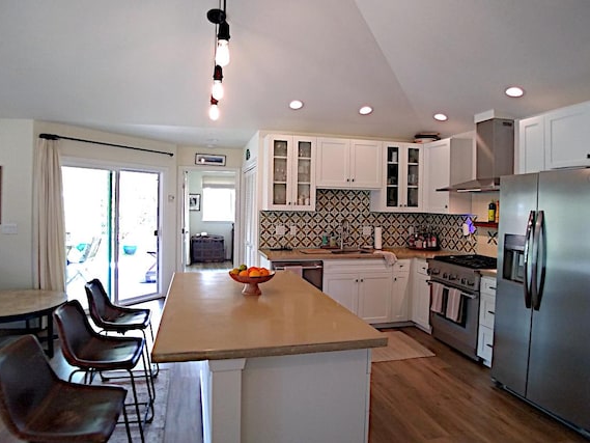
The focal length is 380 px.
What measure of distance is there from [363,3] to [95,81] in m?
2.56

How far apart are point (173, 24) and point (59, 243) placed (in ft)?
9.25

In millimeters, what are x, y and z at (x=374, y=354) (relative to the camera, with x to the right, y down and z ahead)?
(792, 1317, 3754)

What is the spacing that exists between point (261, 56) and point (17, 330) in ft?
12.9

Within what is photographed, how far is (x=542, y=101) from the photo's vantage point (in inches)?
138

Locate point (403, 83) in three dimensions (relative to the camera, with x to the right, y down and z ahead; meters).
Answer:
(1.12, -1.42, 3.90)

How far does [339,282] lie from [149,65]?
294cm

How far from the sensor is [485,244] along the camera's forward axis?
4.26 metres

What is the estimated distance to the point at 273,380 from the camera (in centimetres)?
168

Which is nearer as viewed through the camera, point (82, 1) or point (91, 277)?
point (82, 1)

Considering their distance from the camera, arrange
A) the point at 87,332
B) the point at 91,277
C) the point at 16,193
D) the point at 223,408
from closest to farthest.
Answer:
the point at 223,408, the point at 87,332, the point at 16,193, the point at 91,277

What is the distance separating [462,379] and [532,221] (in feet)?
4.87

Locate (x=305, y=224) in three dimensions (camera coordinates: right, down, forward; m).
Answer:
(0.13, 0.04, 4.92)

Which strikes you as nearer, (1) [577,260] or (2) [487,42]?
(1) [577,260]

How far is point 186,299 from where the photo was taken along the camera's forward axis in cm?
227

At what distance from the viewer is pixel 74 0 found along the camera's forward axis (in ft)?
9.04

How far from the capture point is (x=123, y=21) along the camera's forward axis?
2.98 m

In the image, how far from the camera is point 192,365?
11.3 feet

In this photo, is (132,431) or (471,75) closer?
(132,431)

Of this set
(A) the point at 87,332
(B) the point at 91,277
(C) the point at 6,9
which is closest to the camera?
(A) the point at 87,332

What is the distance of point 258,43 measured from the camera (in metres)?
3.30

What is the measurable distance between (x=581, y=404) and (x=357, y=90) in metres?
3.21

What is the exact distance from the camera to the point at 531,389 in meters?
2.80
